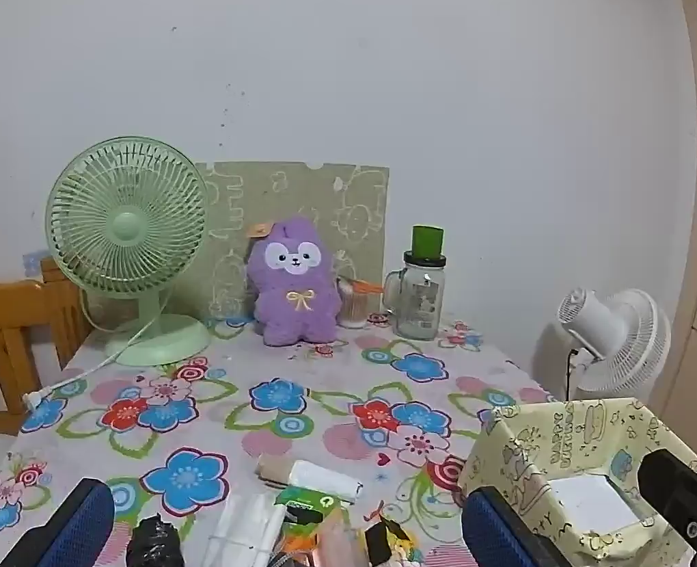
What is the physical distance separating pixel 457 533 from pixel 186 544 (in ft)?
0.74

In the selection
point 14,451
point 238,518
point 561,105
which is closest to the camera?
point 238,518

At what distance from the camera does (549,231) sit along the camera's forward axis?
0.90 metres

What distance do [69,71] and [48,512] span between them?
699 millimetres

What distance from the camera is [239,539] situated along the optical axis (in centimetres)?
20.5

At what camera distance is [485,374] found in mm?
600

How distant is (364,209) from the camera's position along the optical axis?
30.69 inches

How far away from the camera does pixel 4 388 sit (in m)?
0.62

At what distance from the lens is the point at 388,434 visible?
1.434 feet

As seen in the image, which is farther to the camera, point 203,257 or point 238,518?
point 203,257

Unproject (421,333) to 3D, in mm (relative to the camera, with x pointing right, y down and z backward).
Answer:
(126, 82, -707)

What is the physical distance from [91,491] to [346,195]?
71.8cm

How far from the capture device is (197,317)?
74.2 centimetres

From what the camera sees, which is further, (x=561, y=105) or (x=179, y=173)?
(x=561, y=105)

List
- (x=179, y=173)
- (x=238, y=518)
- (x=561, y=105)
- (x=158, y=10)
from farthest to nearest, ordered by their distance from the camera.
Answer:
(x=561, y=105) > (x=158, y=10) > (x=179, y=173) > (x=238, y=518)

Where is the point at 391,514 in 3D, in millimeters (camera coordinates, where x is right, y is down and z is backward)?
(42, 194, -321)

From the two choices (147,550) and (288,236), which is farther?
(288,236)

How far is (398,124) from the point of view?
0.75 meters

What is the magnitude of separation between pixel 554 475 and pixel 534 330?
66.4 cm

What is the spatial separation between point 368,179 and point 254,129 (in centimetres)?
22.3

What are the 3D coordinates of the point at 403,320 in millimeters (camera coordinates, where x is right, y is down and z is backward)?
(94, 61, -716)

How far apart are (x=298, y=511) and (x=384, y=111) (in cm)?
67.9

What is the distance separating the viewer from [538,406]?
329 millimetres
